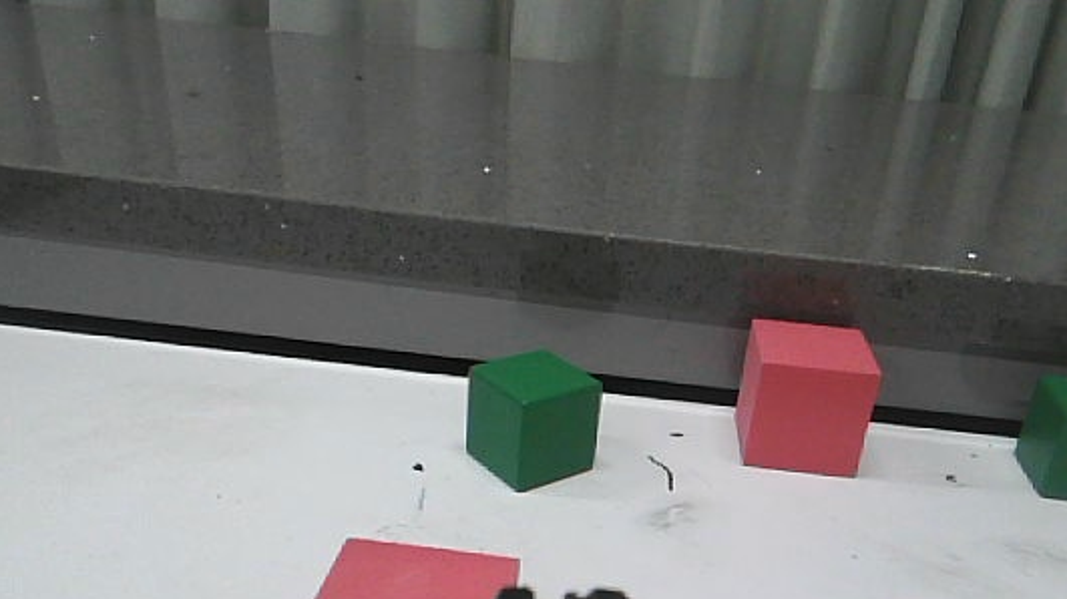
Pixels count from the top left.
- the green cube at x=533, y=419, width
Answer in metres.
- approx. 0.07 m
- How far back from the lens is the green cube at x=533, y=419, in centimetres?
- approx. 46 cm
